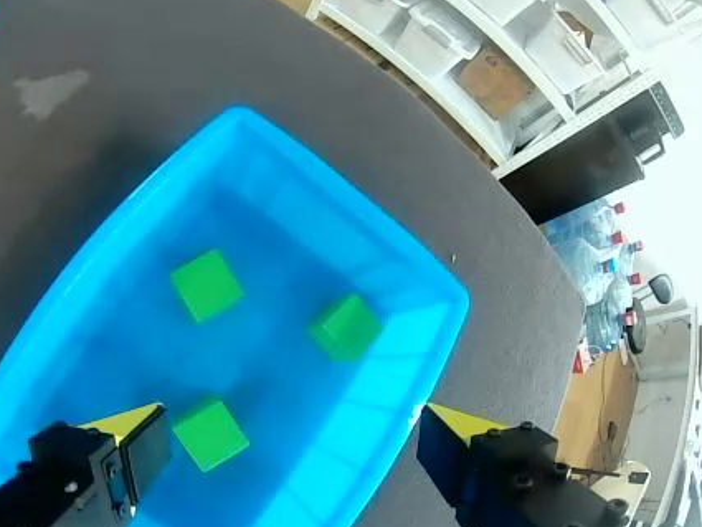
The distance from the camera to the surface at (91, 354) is 15.2 centimeters.
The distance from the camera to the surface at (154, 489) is 14.6 centimeters.
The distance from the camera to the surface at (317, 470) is 16.8 centimeters.
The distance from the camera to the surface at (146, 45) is 22.5 centimeters.
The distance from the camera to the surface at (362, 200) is 18.1 centimeters.
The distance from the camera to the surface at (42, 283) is 15.3 centimeters.
